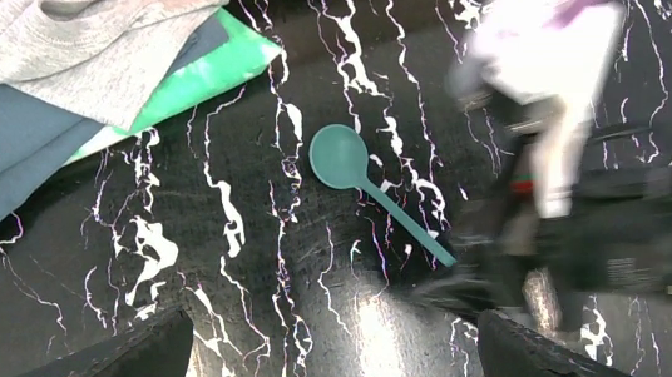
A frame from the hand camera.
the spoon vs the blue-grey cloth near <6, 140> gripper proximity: The spoon
